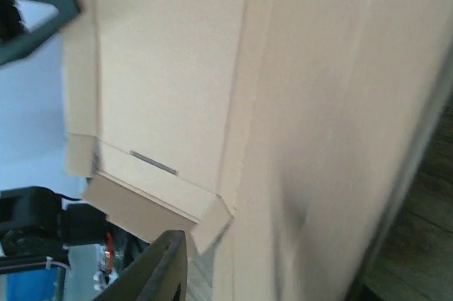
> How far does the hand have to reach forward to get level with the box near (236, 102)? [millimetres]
150 mm
